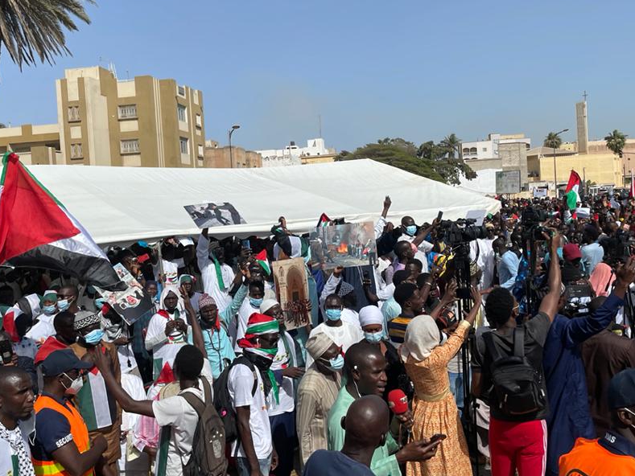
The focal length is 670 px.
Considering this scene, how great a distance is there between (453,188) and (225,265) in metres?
12.4

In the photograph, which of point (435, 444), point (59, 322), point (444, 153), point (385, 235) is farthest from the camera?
point (444, 153)

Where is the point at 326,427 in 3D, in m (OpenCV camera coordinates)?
(0.06, 1.27, 4.54)

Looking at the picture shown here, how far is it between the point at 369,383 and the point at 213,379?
2.39 metres

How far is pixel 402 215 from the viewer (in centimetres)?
1792

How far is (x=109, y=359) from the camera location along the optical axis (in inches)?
194

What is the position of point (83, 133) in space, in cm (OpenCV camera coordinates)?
(-1814, -808, 5181)

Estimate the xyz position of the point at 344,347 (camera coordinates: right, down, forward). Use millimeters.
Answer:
(230, 923, 5690)

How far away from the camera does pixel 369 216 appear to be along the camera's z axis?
16.6m

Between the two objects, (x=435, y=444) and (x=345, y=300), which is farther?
(x=345, y=300)

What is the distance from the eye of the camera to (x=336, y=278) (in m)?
8.60

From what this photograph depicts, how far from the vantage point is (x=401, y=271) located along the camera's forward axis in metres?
7.96

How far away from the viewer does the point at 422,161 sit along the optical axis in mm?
60085

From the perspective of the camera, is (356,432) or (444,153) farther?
(444,153)

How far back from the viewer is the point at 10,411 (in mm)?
3548

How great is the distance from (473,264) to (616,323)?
2.97 m

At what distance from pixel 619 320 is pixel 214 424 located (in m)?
4.97

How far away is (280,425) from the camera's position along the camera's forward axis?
5.53m

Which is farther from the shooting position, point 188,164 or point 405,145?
point 405,145

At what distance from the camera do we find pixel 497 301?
172 inches

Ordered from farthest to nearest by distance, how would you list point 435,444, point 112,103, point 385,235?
1. point 112,103
2. point 385,235
3. point 435,444

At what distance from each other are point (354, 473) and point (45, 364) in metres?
2.28

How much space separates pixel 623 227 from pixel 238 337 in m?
11.6
